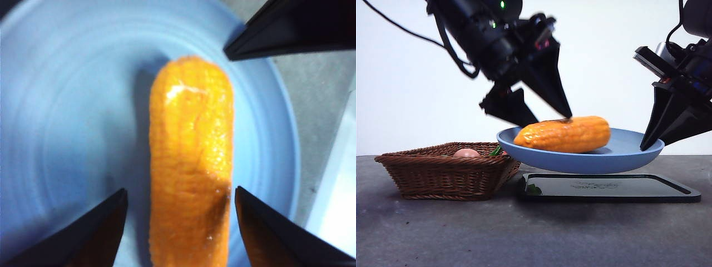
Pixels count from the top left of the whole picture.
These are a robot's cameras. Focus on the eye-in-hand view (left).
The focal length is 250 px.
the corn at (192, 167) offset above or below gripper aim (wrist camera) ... Up 11 millimeters
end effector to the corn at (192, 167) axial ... 7 millimeters
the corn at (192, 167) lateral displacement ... Right 4 millimeters
